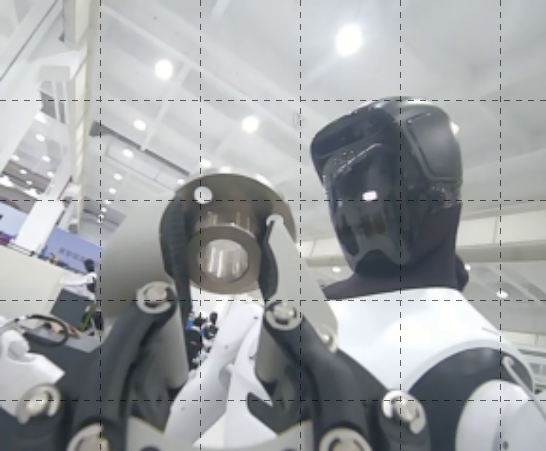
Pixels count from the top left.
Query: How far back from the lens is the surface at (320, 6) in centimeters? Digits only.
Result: 393.8
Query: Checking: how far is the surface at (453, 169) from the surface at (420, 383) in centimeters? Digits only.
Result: 27.4
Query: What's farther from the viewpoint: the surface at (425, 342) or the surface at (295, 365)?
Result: surface at (425, 342)
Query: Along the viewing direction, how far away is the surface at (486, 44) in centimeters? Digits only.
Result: 391.1
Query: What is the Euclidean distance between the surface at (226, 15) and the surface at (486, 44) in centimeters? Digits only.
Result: 303.3
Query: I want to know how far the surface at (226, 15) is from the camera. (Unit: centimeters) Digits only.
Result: 426.5
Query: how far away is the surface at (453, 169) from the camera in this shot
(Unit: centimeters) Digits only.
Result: 44.8
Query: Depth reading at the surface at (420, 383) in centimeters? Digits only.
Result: 29.0
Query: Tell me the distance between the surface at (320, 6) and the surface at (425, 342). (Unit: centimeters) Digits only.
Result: 448.7
